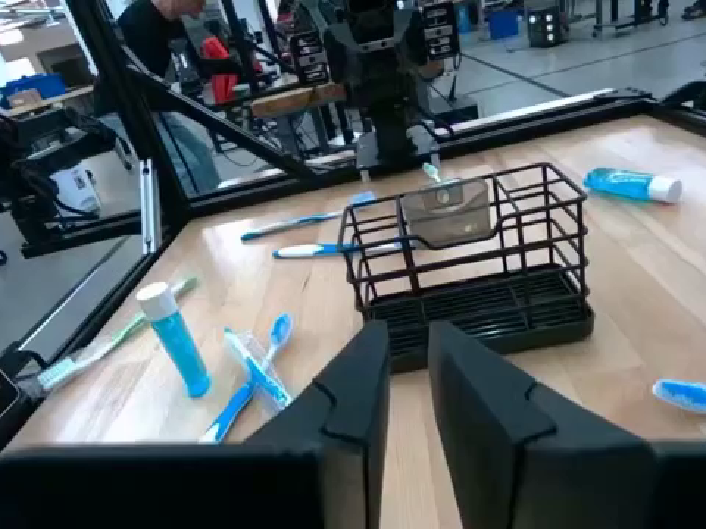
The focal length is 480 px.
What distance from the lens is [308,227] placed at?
2.022 feet

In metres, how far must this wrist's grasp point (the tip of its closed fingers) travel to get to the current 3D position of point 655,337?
0.263

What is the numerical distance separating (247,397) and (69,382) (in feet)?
0.660

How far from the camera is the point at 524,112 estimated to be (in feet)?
2.548

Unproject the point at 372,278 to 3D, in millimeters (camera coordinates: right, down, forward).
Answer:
(15, 10, 361)

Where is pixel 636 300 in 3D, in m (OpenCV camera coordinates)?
(0.203, 0.026, 0.334)

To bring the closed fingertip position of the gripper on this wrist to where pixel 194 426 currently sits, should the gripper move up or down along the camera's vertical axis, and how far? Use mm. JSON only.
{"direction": "down", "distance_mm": 97}

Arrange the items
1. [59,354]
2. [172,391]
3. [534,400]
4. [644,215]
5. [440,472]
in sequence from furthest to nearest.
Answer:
[59,354] → [644,215] → [172,391] → [440,472] → [534,400]

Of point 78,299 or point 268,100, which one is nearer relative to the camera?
point 78,299

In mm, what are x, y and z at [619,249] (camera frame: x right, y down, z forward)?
(226, -13, 394)

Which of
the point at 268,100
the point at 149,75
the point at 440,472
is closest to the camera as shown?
the point at 440,472

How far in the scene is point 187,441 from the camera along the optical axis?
32.9 cm

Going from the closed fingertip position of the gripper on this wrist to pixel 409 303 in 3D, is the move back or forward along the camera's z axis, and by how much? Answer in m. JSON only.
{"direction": "forward", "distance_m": 0.230}

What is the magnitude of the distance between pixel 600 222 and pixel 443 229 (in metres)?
0.205

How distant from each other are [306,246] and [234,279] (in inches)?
3.48

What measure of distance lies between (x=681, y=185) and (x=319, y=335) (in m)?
0.360

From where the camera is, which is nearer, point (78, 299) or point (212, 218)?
point (78, 299)

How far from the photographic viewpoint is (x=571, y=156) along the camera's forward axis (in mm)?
601

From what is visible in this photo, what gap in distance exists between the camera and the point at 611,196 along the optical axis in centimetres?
48.0

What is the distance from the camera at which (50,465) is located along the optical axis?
0.114 ft

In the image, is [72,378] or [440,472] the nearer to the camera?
[440,472]

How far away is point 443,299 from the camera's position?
1.225 ft

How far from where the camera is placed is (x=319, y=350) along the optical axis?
37.9 centimetres

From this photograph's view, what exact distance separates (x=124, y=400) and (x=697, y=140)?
0.664 meters

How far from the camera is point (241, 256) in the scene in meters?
0.589

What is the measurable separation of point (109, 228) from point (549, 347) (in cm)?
72.6

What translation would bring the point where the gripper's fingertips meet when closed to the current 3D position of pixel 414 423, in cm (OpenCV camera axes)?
(2.3, 8.0, 18.2)
